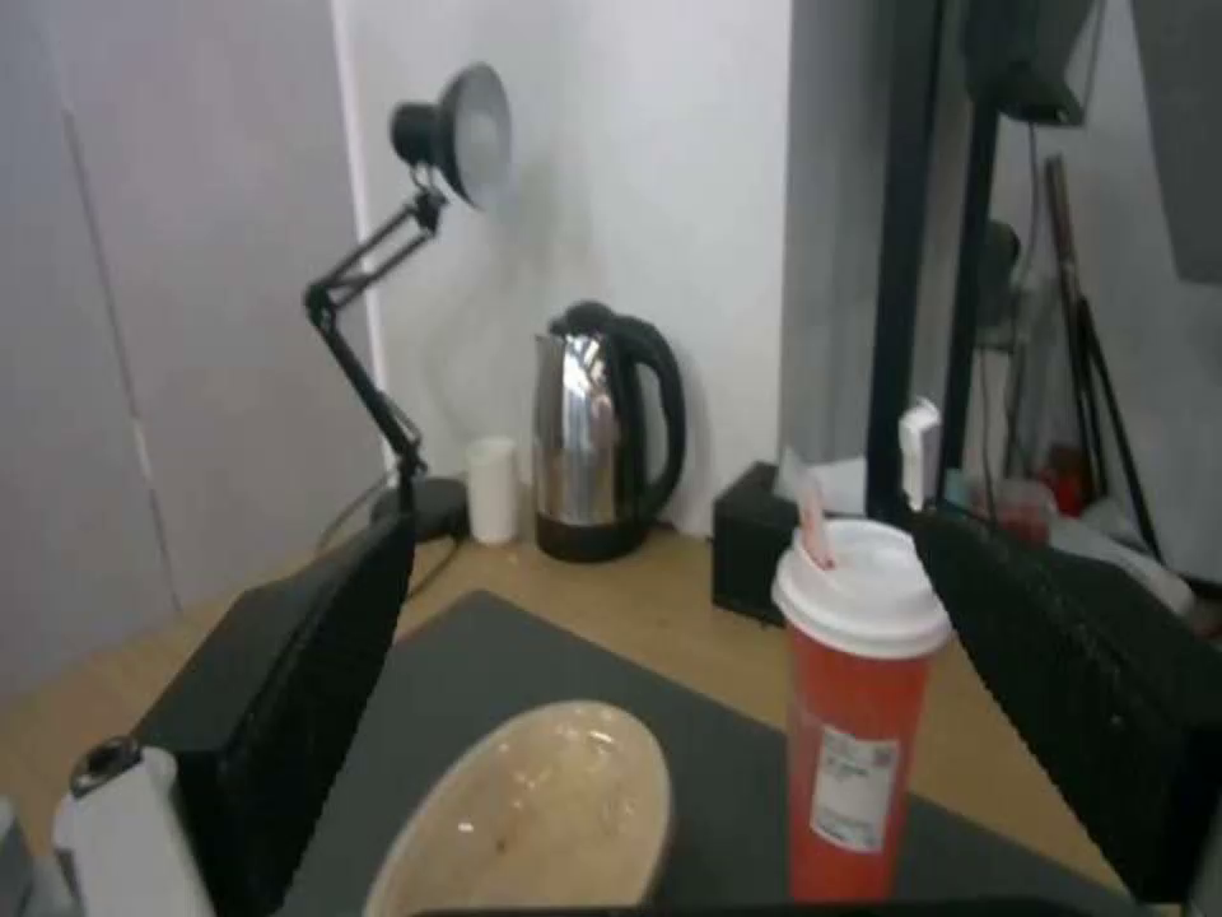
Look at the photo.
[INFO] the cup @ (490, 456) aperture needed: 64mm
